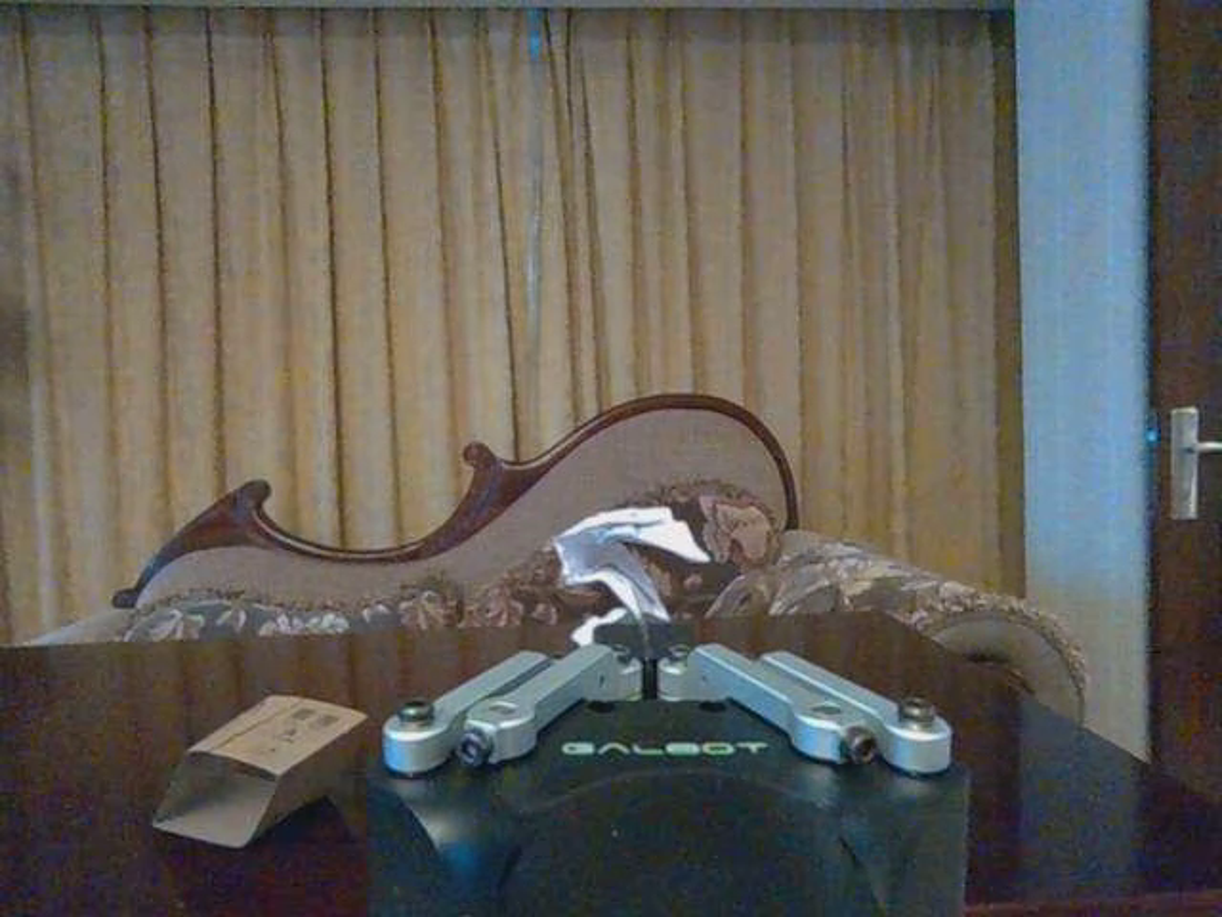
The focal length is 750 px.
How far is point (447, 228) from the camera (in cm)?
236.8
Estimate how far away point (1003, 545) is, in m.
2.538
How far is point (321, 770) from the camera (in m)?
0.367
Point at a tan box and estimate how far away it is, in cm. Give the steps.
Location: (273, 759)
Opposite edges: (164, 830), (350, 709)
Size in the image = √((350 - 164)² + (830 - 709)²) = 222 px
Physical size ≈ 10.4 cm
Depth = focal length · physical size / size in the image = 750 · 10.4 / 222 = 35.1 cm
